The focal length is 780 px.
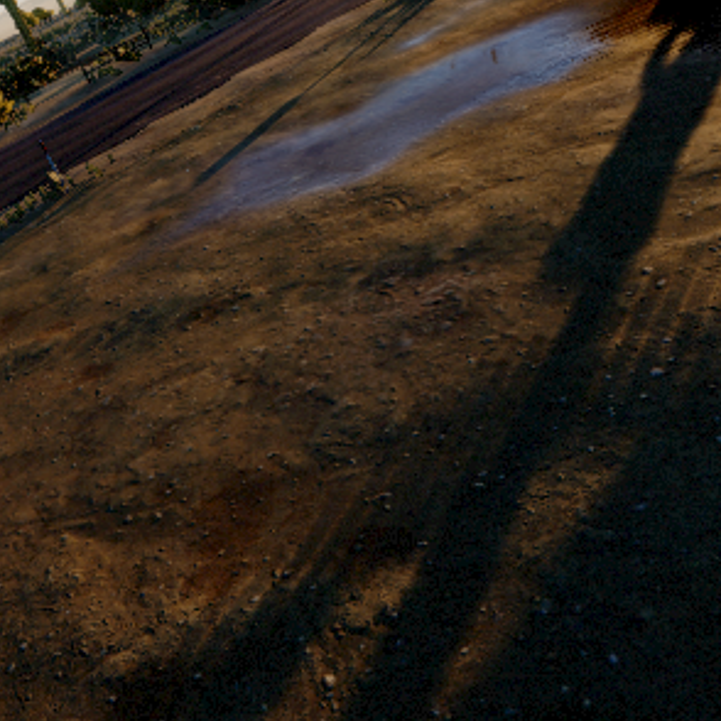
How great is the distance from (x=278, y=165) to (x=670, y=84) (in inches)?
237

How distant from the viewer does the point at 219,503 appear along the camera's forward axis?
648cm

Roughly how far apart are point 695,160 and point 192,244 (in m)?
6.77

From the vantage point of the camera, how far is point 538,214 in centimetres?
861

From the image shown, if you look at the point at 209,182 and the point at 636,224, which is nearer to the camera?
the point at 636,224

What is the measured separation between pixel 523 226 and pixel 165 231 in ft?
20.9

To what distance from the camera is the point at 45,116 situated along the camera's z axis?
27341 mm

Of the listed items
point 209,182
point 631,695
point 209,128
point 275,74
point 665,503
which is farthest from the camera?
point 275,74

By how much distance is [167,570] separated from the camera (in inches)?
236

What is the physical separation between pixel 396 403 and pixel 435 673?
2.62 m

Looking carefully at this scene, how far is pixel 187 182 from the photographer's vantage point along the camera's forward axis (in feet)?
46.6

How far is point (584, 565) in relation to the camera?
15.8 feet

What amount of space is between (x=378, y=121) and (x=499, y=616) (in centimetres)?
1023

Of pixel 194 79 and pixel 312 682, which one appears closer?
pixel 312 682

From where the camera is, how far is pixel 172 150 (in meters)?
16.4

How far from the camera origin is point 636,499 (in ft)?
16.7

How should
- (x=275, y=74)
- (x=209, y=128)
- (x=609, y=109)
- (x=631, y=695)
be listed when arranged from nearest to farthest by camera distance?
1. (x=631, y=695)
2. (x=609, y=109)
3. (x=209, y=128)
4. (x=275, y=74)

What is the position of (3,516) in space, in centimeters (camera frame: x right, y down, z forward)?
(-351, 152, 737)

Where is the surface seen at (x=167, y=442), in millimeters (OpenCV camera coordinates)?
(-1882, 792, 7438)

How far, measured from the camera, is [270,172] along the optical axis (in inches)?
515

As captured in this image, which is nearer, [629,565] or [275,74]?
[629,565]

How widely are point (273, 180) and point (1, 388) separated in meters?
5.47

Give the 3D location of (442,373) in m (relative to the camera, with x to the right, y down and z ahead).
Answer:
(0.68, 0.12, 6.87)
